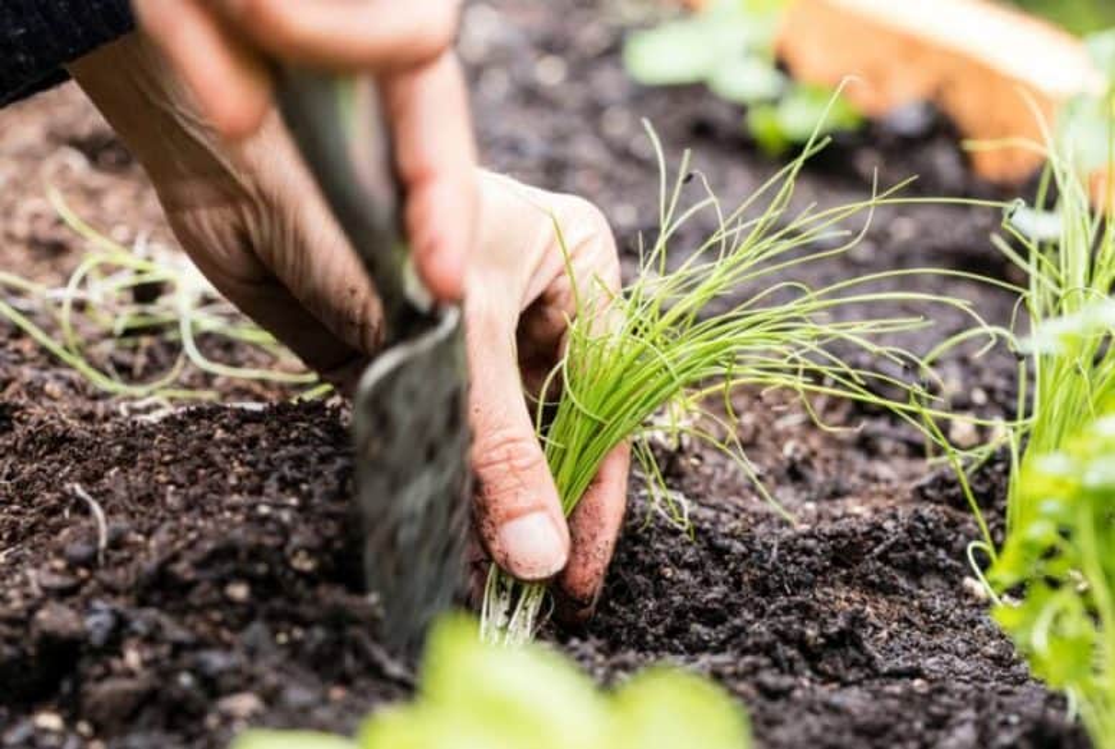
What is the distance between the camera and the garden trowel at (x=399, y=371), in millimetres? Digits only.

668

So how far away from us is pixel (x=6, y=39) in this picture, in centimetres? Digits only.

84.0

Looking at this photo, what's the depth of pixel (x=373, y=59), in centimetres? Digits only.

63.7

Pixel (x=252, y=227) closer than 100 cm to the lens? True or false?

True.

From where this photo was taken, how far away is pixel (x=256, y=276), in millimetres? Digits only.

889

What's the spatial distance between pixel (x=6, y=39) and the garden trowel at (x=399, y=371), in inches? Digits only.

10.3

